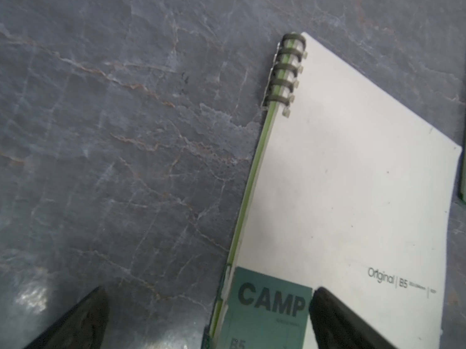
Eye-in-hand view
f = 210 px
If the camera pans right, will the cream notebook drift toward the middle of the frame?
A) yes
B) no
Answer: A
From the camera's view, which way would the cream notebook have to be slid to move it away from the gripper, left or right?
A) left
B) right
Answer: B
